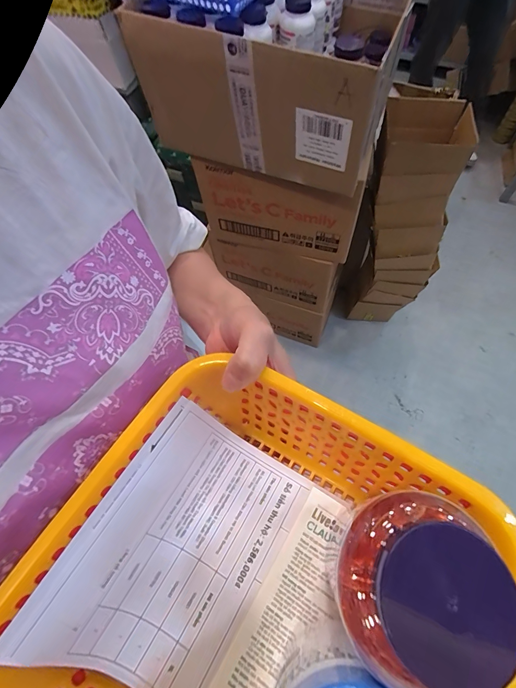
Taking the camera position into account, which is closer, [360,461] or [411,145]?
[360,461]

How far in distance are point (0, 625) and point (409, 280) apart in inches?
48.36

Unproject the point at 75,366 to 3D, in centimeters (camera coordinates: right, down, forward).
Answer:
(-10.6, 1.2, 22.0)

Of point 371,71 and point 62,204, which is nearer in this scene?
point 62,204

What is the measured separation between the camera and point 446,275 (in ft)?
5.251

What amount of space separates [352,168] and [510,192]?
1.857 meters

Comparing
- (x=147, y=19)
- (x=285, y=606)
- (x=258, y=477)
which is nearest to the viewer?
(x=285, y=606)

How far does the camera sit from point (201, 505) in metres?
0.251

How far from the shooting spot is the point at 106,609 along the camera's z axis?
0.220 meters

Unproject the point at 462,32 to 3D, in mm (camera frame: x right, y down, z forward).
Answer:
(1181, -1788, 1688)

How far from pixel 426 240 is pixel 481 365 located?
73.6cm

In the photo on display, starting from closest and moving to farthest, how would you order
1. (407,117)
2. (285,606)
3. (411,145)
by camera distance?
1. (285,606)
2. (411,145)
3. (407,117)

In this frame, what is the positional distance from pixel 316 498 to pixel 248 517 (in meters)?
0.052

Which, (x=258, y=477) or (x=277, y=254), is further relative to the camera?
(x=277, y=254)

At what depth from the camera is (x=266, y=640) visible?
207 mm

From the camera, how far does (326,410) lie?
0.201 metres

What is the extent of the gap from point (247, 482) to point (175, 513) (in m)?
0.052

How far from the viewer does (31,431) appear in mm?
220

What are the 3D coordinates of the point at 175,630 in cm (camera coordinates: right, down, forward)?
(-4.8, 17.6, 22.9)

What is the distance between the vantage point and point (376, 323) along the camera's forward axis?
1525mm

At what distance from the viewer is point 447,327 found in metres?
1.438

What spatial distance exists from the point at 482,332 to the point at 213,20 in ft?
4.862

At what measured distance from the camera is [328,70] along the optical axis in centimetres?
46.3
